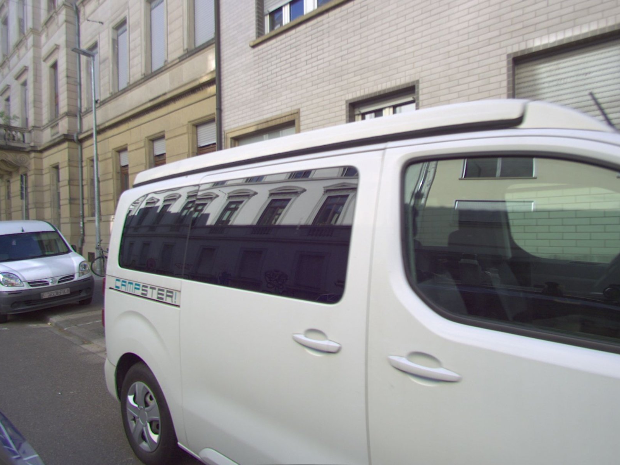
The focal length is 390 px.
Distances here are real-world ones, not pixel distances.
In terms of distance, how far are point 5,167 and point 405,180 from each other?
20.9 metres

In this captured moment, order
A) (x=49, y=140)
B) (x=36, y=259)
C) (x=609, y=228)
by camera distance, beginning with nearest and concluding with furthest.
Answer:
1. (x=609, y=228)
2. (x=36, y=259)
3. (x=49, y=140)

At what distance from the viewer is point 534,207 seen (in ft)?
4.00

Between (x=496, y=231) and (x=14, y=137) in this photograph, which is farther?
(x=14, y=137)

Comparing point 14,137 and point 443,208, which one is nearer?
point 443,208

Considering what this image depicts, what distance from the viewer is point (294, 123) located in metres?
1.63

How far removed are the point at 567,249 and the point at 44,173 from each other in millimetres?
18796

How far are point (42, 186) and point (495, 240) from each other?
18.9 meters

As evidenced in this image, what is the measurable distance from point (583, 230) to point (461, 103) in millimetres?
519

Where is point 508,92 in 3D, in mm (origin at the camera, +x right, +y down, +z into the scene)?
(588, -402, 1151)

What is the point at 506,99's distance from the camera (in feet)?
4.22

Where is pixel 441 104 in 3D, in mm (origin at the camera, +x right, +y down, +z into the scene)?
(467, -442, 1374)

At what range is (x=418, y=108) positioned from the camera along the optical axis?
4.68 feet

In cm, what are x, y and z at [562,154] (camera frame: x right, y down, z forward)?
(73, -22, 112)

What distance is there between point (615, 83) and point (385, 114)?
2.13 feet

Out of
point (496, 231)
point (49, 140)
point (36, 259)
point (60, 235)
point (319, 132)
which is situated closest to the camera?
point (496, 231)

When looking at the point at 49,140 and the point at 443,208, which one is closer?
the point at 443,208

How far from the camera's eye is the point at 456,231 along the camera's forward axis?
50.7 inches

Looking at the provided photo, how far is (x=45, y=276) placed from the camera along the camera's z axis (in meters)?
6.80

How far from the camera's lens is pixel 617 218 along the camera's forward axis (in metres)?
1.04

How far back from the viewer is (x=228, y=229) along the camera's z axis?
2.21m

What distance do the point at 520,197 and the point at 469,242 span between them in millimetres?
201

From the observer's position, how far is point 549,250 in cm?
110
